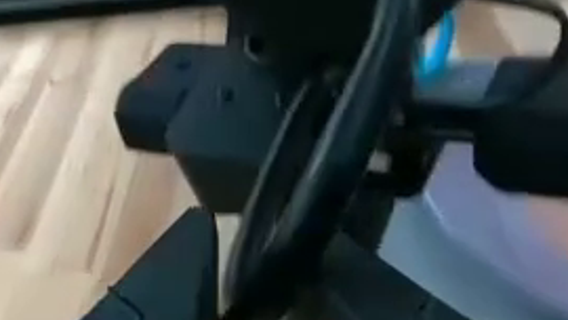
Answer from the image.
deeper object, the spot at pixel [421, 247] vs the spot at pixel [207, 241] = The spot at pixel [421, 247]
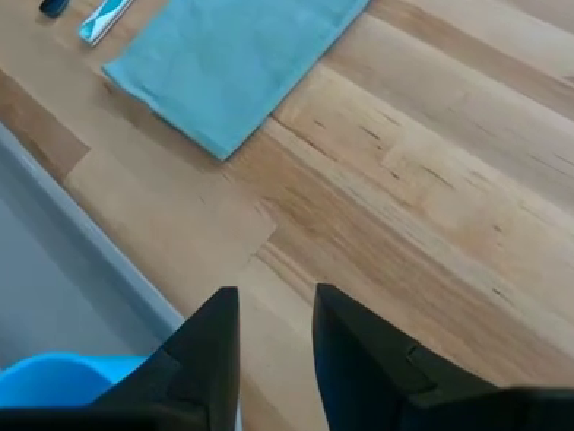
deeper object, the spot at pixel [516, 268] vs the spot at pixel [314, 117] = The spot at pixel [314, 117]
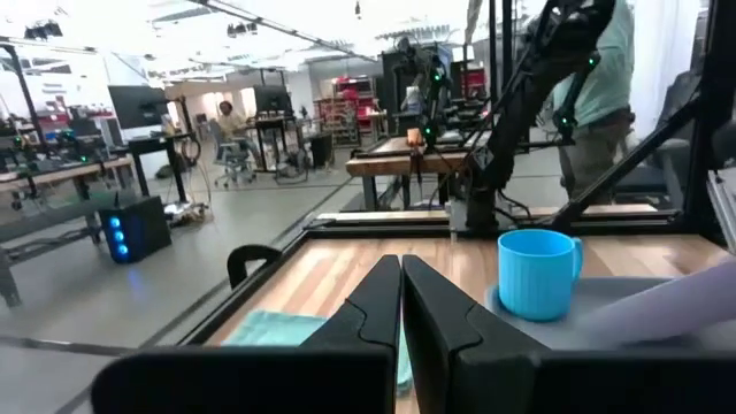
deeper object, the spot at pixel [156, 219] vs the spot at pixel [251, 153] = The spot at pixel [251, 153]
